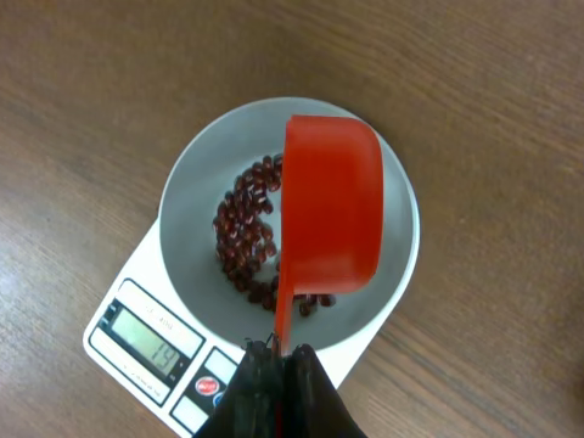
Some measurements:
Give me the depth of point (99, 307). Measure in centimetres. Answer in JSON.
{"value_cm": 26.1}

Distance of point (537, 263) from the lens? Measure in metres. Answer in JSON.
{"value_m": 0.243}

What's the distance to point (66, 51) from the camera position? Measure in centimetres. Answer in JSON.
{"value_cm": 31.2}

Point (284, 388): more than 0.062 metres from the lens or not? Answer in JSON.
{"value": true}

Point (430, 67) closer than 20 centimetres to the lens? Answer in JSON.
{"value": false}

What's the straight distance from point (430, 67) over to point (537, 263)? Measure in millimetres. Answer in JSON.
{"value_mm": 145}

